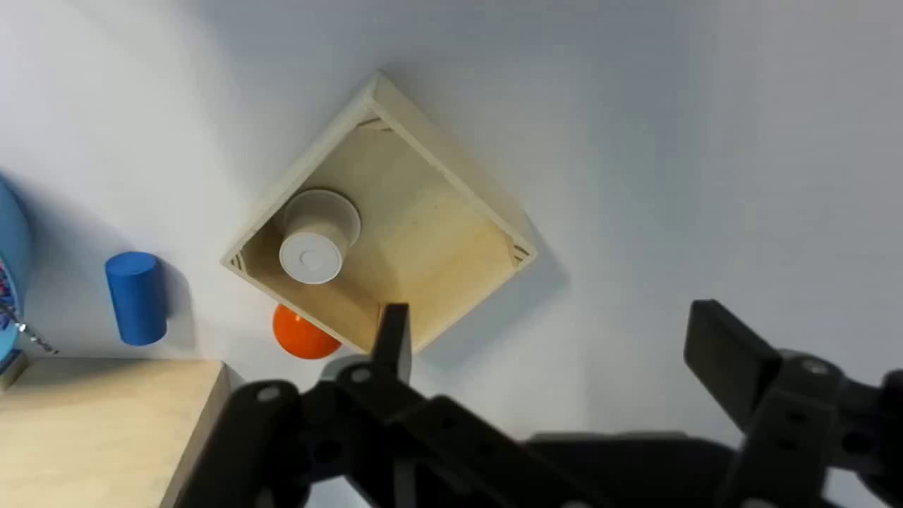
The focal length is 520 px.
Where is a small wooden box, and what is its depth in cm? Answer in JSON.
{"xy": [437, 233], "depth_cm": 35.8}
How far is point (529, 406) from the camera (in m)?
0.47
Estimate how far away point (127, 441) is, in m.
0.34
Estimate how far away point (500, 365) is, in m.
0.44
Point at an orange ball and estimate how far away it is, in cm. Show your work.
Location: (305, 334)
Endpoints: (272, 320), (327, 356)
Apparent span = sqrt((327 - 272)^2 + (356 - 320)^2) = 66 px
True span: about 4.5 cm
Depth = focal length * true span / apparent span = 520 * 4.5 / 66 = 35.5 cm
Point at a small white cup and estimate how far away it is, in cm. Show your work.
Location: (320, 226)
Endpoints: (314, 284), (325, 189)
Apparent span = sqrt((325 - 314)^2 + (284 - 189)^2) = 96 px
True span: about 5.9 cm
Depth = focal length * true span / apparent span = 520 * 5.9 / 96 = 32.0 cm
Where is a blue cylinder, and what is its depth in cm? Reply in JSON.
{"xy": [137, 300], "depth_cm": 34.6}
